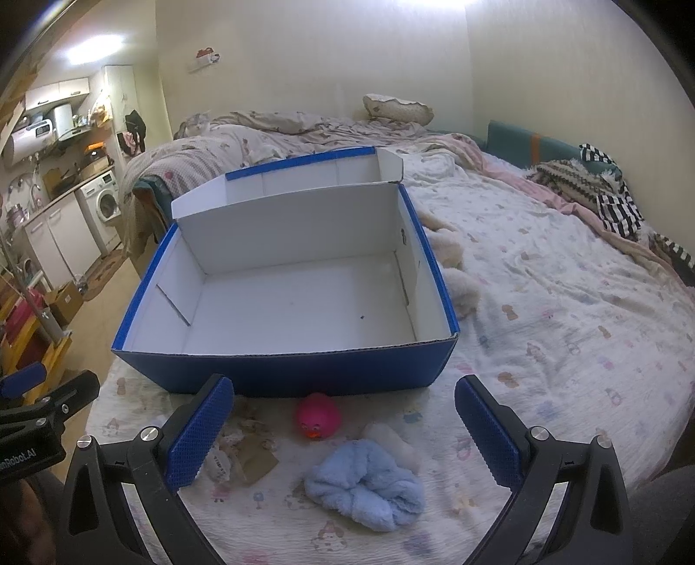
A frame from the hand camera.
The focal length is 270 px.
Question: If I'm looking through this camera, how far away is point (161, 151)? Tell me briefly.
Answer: Around 67.1 centimetres.

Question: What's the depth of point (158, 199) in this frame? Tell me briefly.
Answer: Depth: 51.2 centimetres.

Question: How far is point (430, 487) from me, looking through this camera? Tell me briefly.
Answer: Depth: 19.2 centimetres.

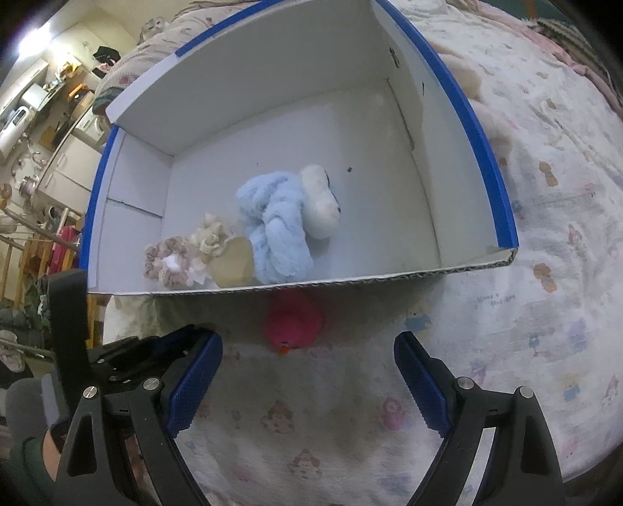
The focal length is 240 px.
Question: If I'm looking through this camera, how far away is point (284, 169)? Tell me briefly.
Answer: Around 22.4 centimetres.

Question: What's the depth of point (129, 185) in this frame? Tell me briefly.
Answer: Depth: 23.2 centimetres.

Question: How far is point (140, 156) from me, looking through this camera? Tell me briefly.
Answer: Depth: 24.6 centimetres.

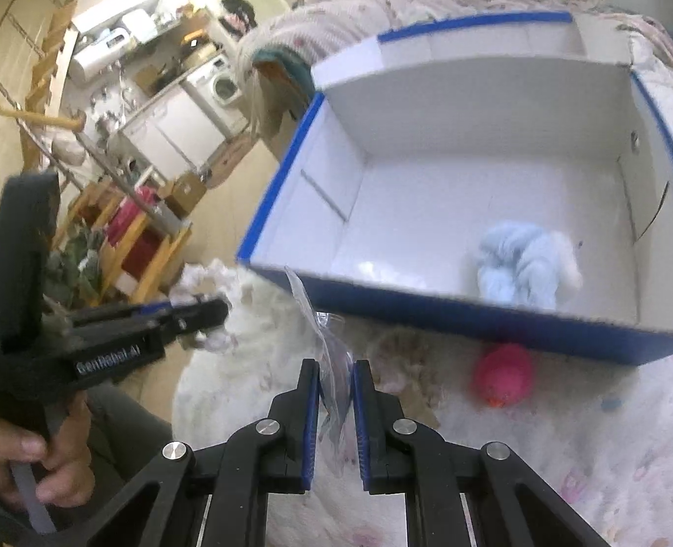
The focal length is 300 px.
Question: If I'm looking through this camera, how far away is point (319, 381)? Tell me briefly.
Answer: Around 11.3 centimetres.

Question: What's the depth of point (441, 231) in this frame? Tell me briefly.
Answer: Depth: 29.0 centimetres.

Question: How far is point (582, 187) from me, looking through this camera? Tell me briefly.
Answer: Depth: 22.1 centimetres.

